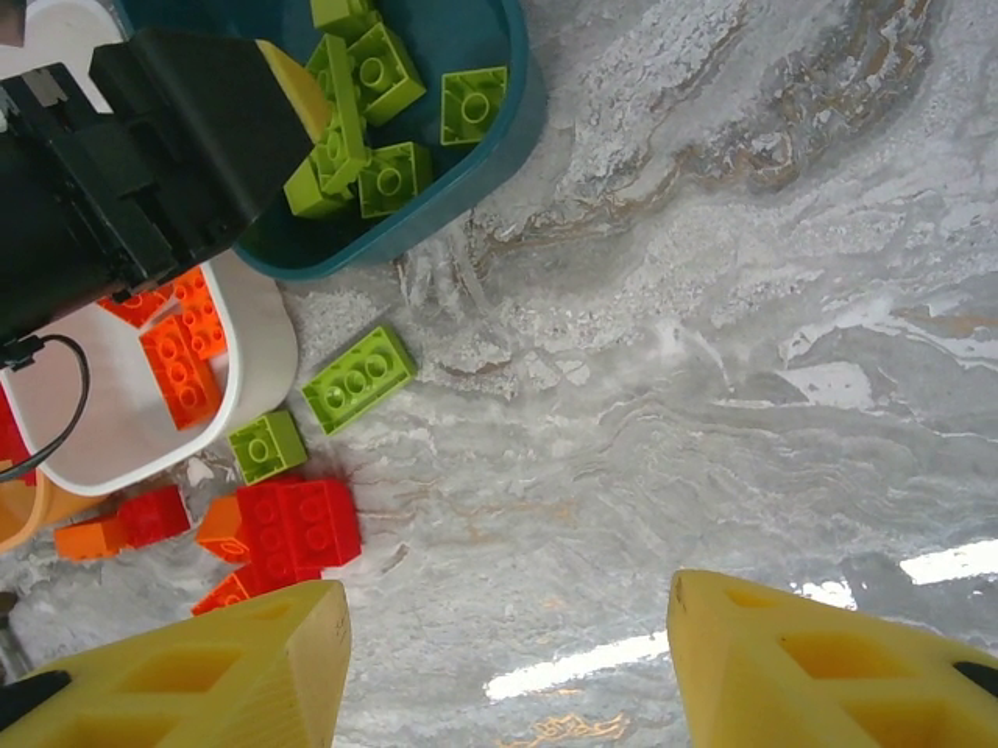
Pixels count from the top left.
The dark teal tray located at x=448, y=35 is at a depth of 0.295 m.
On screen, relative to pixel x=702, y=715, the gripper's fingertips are higher.
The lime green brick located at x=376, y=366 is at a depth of 0.323 m.
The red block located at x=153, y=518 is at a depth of 0.378 m.
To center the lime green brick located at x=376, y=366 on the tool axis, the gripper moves 0.066 m left and 0.062 m down.
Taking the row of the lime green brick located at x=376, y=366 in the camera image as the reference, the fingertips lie below it.
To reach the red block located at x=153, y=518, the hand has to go left.
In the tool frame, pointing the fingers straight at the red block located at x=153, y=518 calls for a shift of 0.217 m left and 0.170 m down.
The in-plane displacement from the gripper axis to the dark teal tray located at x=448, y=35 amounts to 0.026 m left and 0.096 m up.
